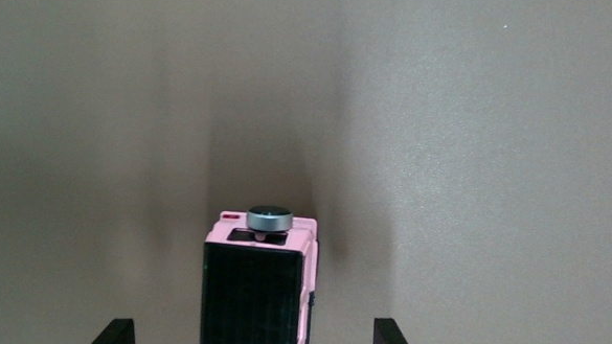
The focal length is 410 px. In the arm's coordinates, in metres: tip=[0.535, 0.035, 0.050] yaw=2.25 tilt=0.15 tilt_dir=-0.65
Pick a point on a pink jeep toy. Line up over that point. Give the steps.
Pink jeep toy: at (259, 262)
Spot straight below the gripper: (255, 326)
Gap right in the image ~ 0.003 m
Gap up in the image ~ 0.028 m
Image right, in the arm's axes = (cos(yaw), sin(yaw)) = (cos(2.25), sin(2.25)) = (-0.628, 0.778)
Image up, in the arm's axes = (-sin(yaw), cos(yaw)) = (-0.778, -0.628)
Move = gap right * image right + gap up * image up = 0.003 * (-0.628, 0.778) + 0.028 * (-0.778, -0.628) = (-0.024, -0.015) m
New position = tip + move = (0.535, 0.035) + (-0.024, -0.015) = (0.511, 0.020) m
Distance to move = sqrt((-0.024)**2 + (-0.015)**2) = 0.028 m
Already lined up (within 0.02 m)? 0.028 >= 0.02, so no
